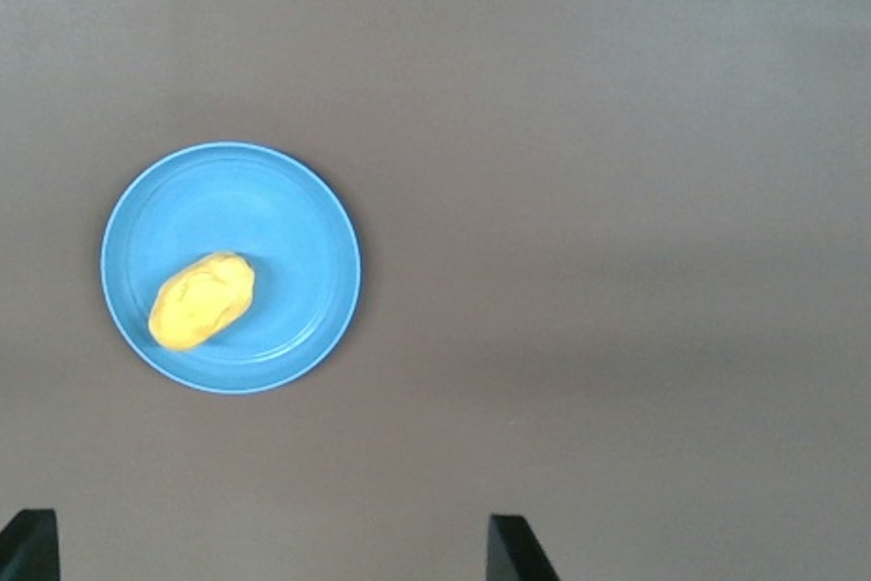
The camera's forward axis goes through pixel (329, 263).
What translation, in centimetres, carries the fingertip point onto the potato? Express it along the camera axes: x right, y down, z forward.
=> (-8.0, -3.4, 36.8)
